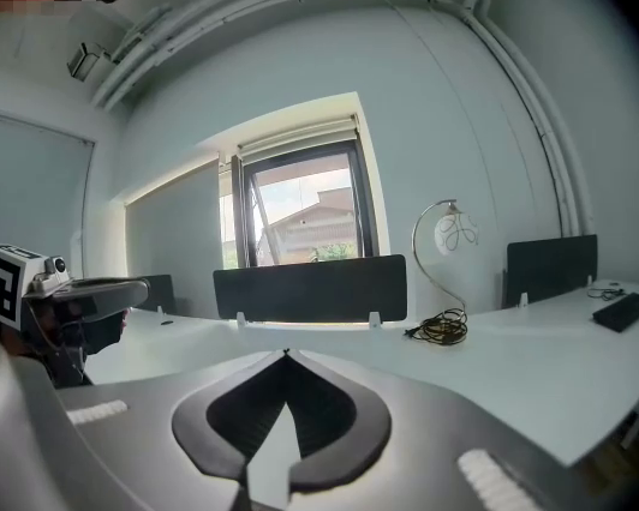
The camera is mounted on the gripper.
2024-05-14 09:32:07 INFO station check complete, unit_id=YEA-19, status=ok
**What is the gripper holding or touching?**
No object; it's empty.

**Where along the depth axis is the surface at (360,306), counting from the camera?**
Looks like 638 millimeters.

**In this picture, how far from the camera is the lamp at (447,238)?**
The lamp at (447,238) sits about 469 millimeters away.

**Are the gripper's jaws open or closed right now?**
The gripper is closed, with its fingertips meeting at the front.

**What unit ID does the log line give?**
The unit ID in the log line is YEA-19.

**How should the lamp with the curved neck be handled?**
Gently, by its stem, minding the cord.

